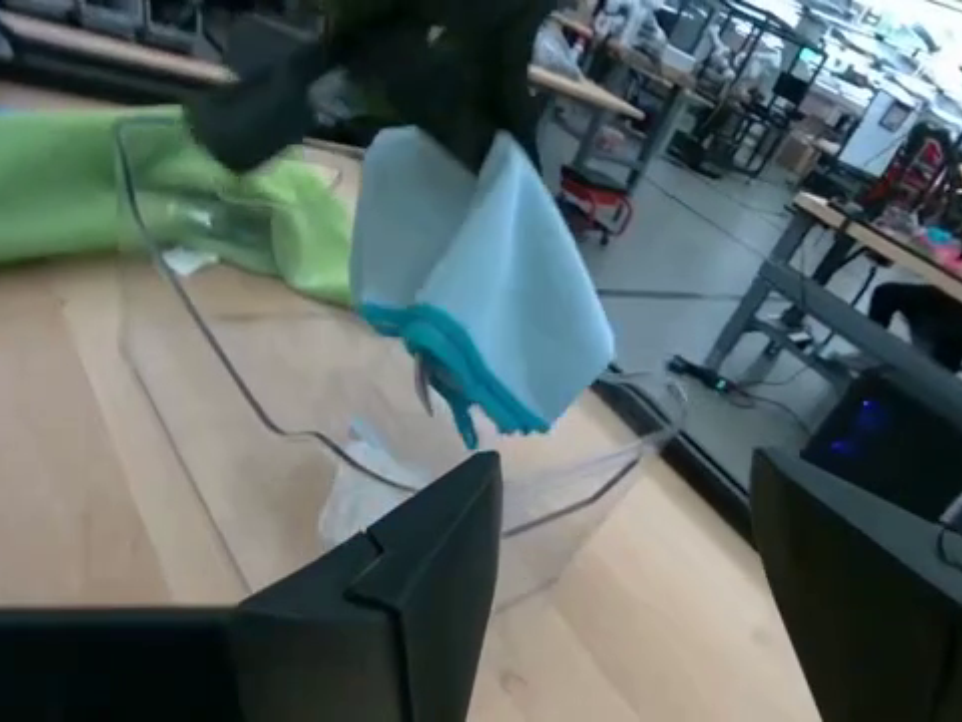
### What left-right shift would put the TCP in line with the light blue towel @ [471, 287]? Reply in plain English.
The lateral shift required before the jaws line up with the light blue towel @ [471, 287] is 4.5 centimeters to the left.

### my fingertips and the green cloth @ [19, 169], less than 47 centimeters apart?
Yes.

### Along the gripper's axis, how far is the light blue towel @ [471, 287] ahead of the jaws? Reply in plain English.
To be level with the light blue towel @ [471, 287], the gripper must still advance 14.5 centimeters.

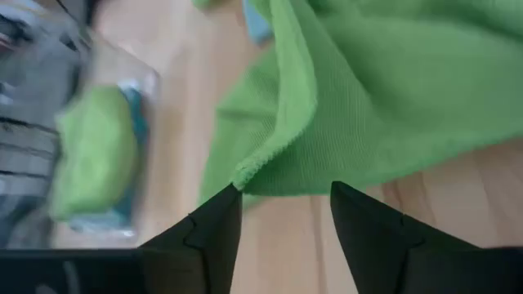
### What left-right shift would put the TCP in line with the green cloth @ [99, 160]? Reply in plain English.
The lateral shift required before the jaws line up with the green cloth @ [99, 160] is 19.6 centimeters to the left.

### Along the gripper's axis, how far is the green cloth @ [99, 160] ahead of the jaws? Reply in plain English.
To be level with the green cloth @ [99, 160], the gripper must still advance 17.6 centimeters.

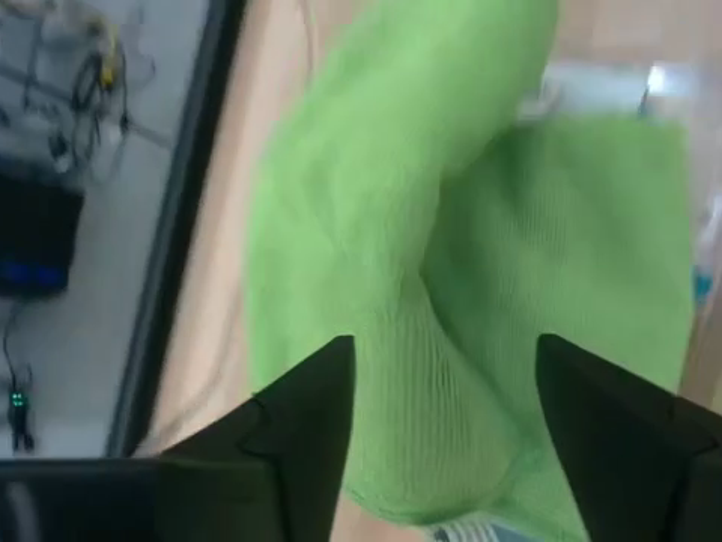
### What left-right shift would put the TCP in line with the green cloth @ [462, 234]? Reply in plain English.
The lateral shift required before the jaws line up with the green cloth @ [462, 234] is 1.0 centimeters to the right.

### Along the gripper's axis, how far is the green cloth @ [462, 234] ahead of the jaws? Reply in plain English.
To be level with the green cloth @ [462, 234], the gripper must still advance 6.8 centimeters.

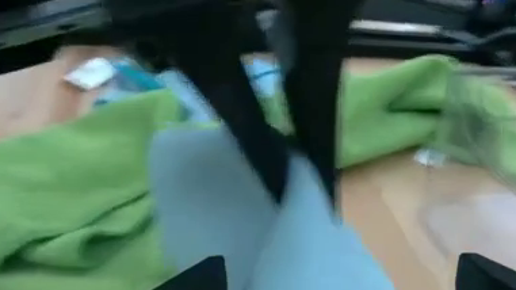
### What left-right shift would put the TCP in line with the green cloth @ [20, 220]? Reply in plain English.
The lateral shift required before the jaws line up with the green cloth @ [20, 220] is 16.9 centimeters to the left.

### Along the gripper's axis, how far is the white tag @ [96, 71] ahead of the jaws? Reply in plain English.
To be level with the white tag @ [96, 71], the gripper must still advance 35.8 centimeters.

